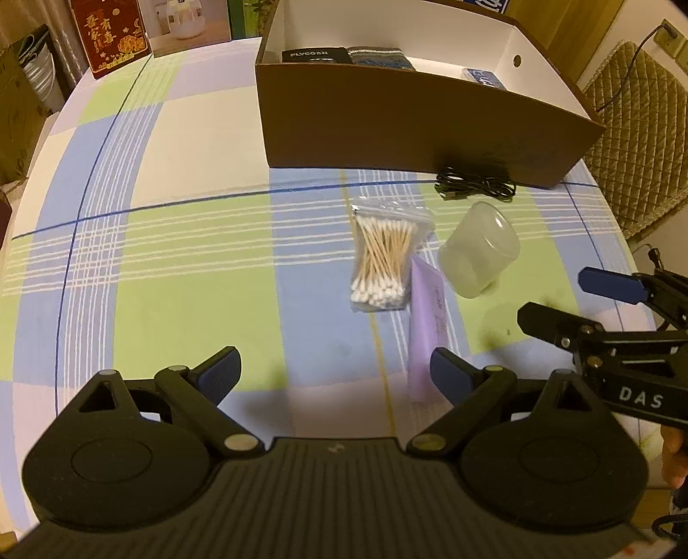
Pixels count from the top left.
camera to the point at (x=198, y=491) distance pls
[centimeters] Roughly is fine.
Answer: 4 centimeters
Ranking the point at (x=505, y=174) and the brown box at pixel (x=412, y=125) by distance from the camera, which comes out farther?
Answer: the point at (x=505, y=174)
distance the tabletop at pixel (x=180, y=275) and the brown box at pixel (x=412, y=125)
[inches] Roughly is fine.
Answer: 9 inches
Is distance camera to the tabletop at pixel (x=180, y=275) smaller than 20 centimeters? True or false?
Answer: false
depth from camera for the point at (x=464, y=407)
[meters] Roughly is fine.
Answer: 0.07 meters
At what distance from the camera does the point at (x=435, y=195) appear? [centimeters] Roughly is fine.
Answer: 30 centimeters
